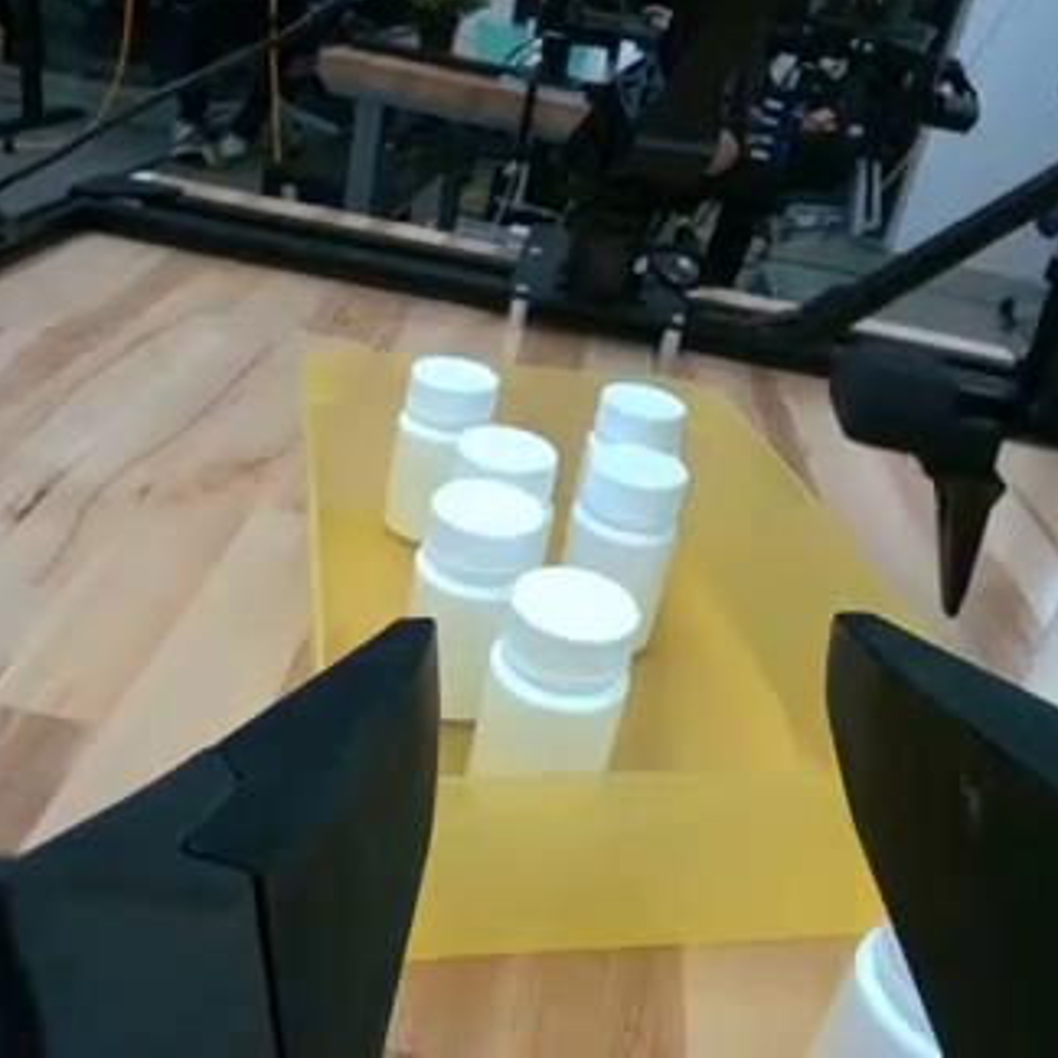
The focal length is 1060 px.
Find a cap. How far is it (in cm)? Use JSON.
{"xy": [452, 400], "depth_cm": 41.2}
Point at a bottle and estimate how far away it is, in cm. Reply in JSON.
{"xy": [560, 651], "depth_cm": 27.4}
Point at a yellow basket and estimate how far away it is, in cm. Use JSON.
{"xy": [690, 847], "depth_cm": 25.6}
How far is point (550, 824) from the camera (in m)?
0.24
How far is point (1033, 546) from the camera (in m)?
0.55
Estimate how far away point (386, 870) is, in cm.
8.3
